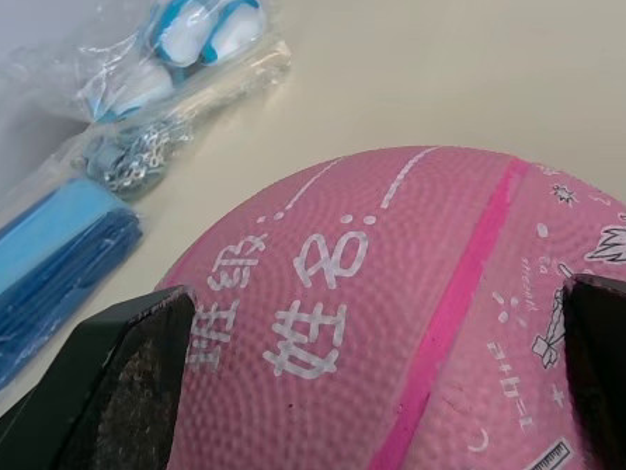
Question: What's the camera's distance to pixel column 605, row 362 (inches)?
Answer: Approx. 3.2 in.

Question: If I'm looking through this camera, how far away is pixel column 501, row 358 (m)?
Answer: Approx. 0.083 m.

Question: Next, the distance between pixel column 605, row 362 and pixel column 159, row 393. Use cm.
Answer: Approx. 6.9 cm.

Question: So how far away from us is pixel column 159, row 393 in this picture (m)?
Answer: Approx. 0.085 m.

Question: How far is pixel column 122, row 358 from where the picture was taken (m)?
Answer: Approx. 0.072 m.

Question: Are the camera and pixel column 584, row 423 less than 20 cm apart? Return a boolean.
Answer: True

